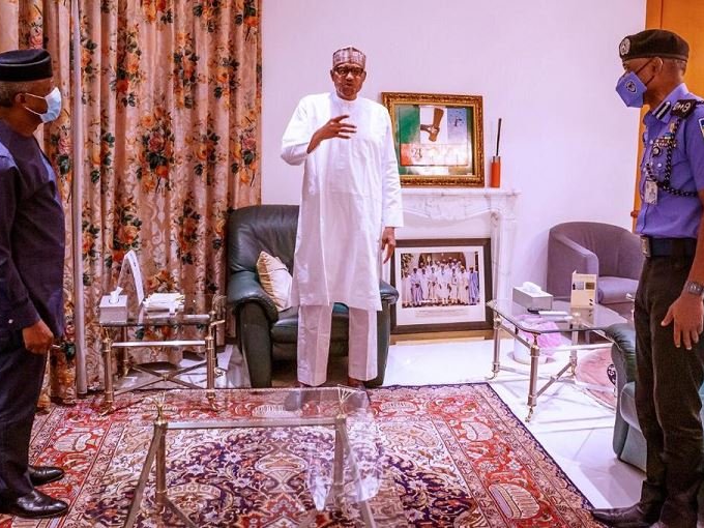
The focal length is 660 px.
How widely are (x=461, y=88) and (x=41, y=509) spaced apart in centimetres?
356

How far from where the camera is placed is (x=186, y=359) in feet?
13.1

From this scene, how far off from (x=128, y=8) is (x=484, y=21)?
2330mm

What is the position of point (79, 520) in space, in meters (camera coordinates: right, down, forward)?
(-0.90, 0.85, 2.18)

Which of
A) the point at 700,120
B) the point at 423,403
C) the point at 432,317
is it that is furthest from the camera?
the point at 432,317

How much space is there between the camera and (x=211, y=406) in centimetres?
221

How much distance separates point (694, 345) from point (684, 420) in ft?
0.79

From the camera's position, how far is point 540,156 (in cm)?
471

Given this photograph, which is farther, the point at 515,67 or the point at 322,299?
the point at 515,67

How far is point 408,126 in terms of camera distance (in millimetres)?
4443

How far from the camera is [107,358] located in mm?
3088

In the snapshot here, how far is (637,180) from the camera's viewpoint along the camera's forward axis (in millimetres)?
4905

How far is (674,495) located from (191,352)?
9.21 feet

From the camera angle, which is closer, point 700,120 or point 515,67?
point 700,120

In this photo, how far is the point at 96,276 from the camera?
131 inches

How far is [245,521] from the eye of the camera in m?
2.15

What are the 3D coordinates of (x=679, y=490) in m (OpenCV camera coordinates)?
(1.01, 0.69, 2.04)

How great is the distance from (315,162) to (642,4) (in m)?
3.16

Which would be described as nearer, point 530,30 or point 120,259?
point 120,259

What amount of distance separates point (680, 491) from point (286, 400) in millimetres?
1283

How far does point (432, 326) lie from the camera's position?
4510mm

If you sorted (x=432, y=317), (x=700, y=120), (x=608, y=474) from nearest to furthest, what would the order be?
(x=700, y=120) < (x=608, y=474) < (x=432, y=317)

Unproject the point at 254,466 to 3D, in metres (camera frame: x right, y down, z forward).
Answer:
(-0.33, 0.68, 2.23)
